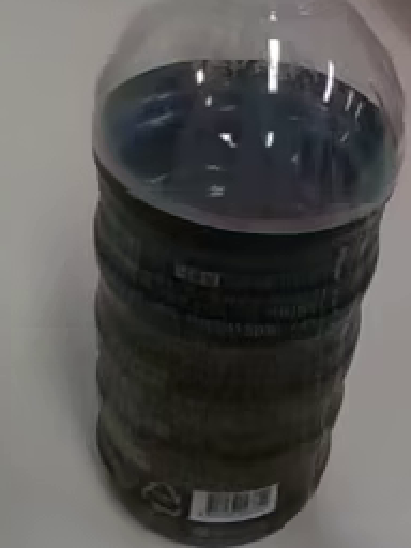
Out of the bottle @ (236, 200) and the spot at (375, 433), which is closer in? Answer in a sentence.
From the camera's viewpoint, the closer of the bottle @ (236, 200) and the spot at (375, 433) is the bottle @ (236, 200).
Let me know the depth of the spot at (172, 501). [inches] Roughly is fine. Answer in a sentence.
Relative to the camera, the spot at (172, 501) sits at a depth of 9 inches.
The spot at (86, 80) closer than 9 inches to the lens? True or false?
false
